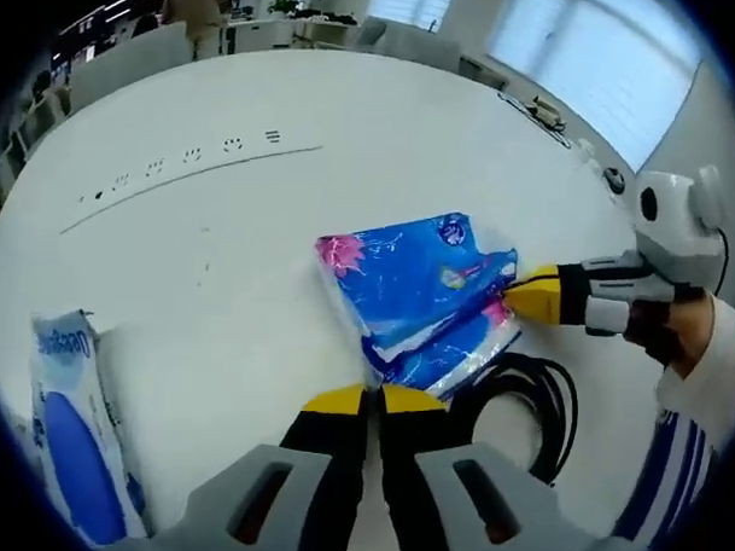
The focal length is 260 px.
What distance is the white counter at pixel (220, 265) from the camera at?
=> 0.138 m
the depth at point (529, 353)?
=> 0.158 m
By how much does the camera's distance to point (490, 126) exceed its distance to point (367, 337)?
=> 0.302 m
